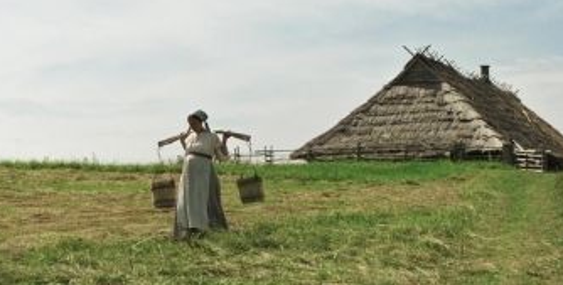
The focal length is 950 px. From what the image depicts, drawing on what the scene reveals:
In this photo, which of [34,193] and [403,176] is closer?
[34,193]

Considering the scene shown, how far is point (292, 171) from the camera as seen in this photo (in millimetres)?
29616

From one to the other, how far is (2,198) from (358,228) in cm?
948

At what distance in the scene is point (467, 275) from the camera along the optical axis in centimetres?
1029

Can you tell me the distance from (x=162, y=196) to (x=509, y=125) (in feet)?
109

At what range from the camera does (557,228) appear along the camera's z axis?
49.1 ft

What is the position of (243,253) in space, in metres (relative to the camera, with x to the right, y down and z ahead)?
(-0.45, 1.29, 11.04)

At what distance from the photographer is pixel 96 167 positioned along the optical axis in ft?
104

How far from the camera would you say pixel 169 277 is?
936 centimetres

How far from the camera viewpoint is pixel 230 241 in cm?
1164

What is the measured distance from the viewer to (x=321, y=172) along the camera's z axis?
28.9 m

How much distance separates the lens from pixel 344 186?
81.5 feet

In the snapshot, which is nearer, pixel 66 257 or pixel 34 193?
pixel 66 257

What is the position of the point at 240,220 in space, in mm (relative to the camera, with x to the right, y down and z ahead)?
(-672, 1248, 15308)

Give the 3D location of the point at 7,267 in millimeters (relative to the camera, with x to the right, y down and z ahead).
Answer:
(-2750, 1255, 9399)

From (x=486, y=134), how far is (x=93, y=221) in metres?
29.8

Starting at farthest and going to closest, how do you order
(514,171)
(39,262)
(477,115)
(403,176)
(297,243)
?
1. (477,115)
2. (514,171)
3. (403,176)
4. (297,243)
5. (39,262)

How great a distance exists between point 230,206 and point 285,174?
1015 cm

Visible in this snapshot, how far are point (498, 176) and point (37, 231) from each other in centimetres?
1987

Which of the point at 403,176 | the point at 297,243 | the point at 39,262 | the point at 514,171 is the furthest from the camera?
the point at 514,171

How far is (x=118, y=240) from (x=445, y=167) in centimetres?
2249

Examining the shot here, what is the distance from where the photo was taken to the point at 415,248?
38.0ft

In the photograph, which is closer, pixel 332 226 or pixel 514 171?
pixel 332 226
